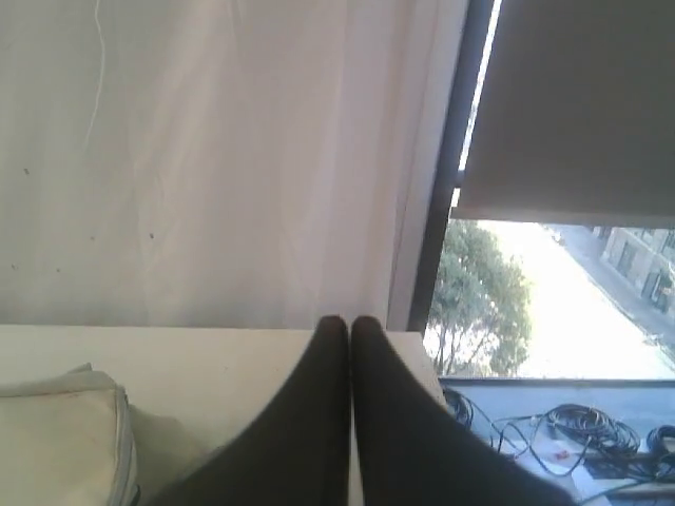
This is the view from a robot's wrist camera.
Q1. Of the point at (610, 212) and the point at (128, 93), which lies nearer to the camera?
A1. The point at (128, 93).

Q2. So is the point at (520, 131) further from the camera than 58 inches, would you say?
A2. no

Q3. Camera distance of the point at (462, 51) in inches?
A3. Roughly 34.0 inches from the viewpoint.

